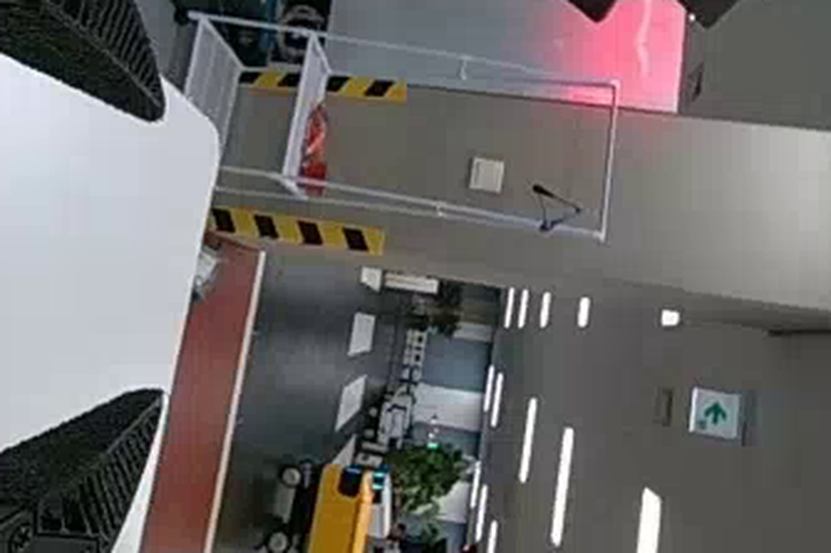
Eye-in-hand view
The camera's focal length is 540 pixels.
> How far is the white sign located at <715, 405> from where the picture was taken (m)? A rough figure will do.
about 2.7 meters
